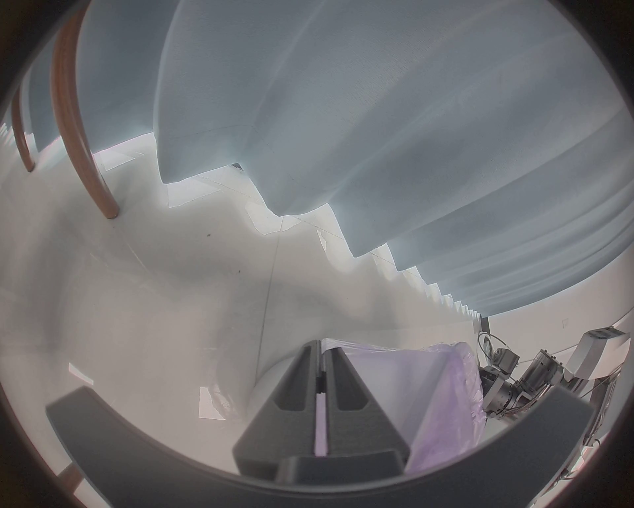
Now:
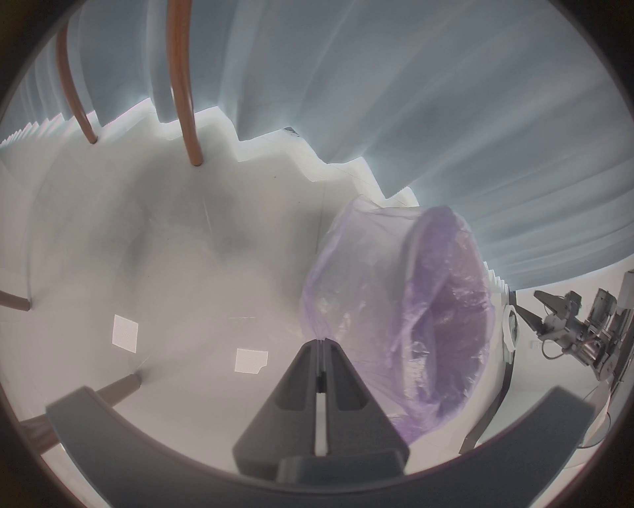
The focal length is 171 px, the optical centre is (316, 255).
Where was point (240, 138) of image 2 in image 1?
[164, 179]
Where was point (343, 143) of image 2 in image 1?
[299, 191]
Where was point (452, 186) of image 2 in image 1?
[433, 238]
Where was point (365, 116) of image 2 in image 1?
[331, 156]
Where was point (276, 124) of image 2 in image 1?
[215, 160]
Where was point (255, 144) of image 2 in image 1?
[188, 186]
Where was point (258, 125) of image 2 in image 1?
[189, 161]
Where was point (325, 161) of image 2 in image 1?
[276, 212]
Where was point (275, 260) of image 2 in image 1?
[203, 356]
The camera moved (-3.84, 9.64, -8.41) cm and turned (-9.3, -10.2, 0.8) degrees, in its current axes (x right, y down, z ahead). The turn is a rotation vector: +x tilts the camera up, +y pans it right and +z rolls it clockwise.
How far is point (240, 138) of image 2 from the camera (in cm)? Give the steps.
In image 1: (164, 179)
Lens distortion: too large to triangulate
Depth by eye ≈ 29.7 cm
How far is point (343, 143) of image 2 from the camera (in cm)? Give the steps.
In image 1: (299, 191)
Lens distortion: too large to triangulate
Depth by eye ≈ 30.5 cm
